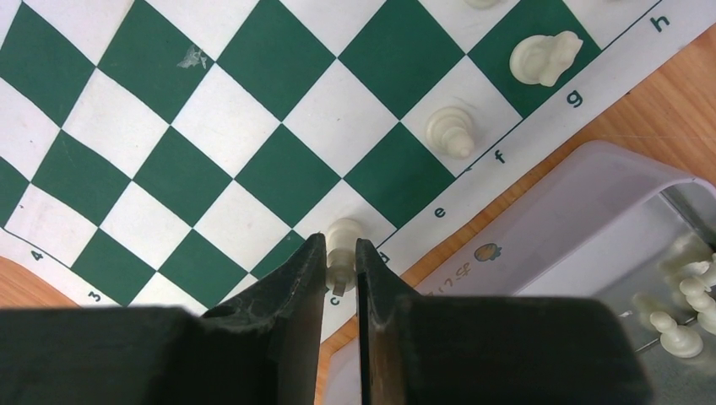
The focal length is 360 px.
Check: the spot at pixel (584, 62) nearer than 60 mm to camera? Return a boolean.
False
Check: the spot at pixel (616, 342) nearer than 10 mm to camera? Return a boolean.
False
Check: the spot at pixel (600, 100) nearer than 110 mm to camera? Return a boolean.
False
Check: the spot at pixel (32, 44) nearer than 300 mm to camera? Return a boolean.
True
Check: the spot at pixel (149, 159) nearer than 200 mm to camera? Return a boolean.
True
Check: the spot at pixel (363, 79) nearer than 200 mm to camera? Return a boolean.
True
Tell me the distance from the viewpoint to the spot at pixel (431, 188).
167 mm
